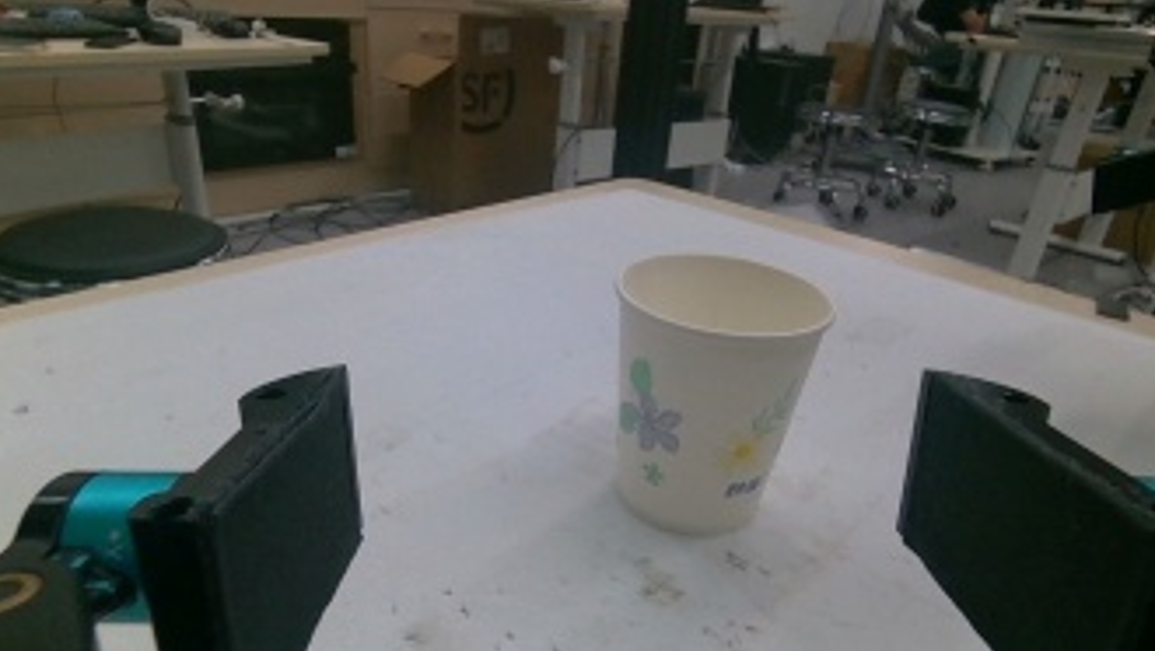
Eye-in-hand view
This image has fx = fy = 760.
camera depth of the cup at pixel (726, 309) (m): 0.276
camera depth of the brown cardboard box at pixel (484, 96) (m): 2.560
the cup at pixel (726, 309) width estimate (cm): 5.6
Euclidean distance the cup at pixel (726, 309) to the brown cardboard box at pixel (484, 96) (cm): 251.8
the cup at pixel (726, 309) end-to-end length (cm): 9.7
